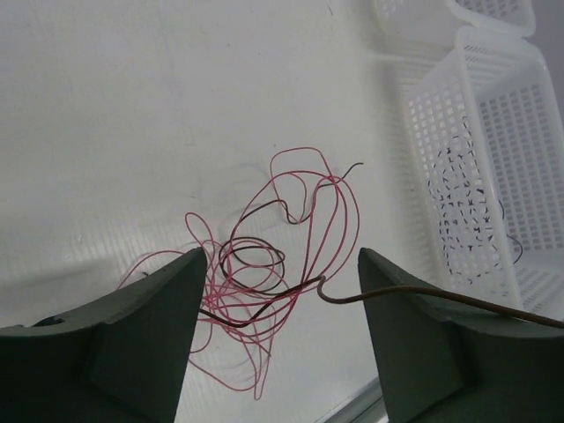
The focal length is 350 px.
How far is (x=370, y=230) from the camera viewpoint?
39.1 centimetres

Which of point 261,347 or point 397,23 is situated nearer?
point 261,347

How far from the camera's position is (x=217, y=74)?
30.9 cm

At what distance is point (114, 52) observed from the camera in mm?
262

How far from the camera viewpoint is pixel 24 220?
0.716 ft

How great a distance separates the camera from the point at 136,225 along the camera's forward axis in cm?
25.4

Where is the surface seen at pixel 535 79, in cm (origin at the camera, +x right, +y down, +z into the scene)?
(39.7, -21.2, 50.0)

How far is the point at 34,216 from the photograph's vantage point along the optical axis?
22.1 centimetres

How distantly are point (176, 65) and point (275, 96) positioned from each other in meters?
0.099

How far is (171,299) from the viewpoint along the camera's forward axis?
0.107m

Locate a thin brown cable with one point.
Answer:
(405,289)

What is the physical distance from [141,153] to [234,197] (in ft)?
0.273

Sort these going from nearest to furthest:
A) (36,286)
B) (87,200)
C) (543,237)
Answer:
(36,286) → (87,200) → (543,237)

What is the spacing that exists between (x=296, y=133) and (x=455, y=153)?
19.2 cm

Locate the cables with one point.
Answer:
(256, 282)

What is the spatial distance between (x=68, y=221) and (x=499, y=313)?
24.5 cm

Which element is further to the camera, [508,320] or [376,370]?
[376,370]

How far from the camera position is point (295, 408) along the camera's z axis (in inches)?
12.08

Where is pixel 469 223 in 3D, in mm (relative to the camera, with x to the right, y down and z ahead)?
(230, 4, 394)
